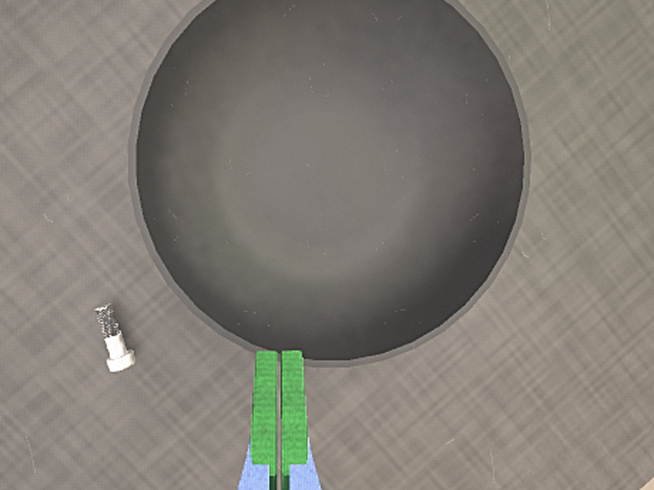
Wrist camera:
[request] How far does the bolt @ (114, 341) lie from the point of view of this shot?
[reply] ~18.1 cm
[request] closer to camera: the surface at (590, 181) or the bowl @ (329, 168)?
[reply] The bowl @ (329, 168)
[request] Find the distance between the surface at (458, 254) and the camera.
[reply] ~19.2 cm
[request] I want to know how far the surface at (292, 114) is from the camera.
[reply] ~19.7 cm
[request] What depth does the camera see the surface at (153, 81) at?
[reply] ~14.6 cm
[request] i need the depth for the surface at (214, 74)
[reply] ~17.1 cm
[request] please estimate depth for the surface at (529, 295)
[reply] ~23.2 cm
[request] Give me the depth of the surface at (63, 121).
[reply] ~17.9 cm
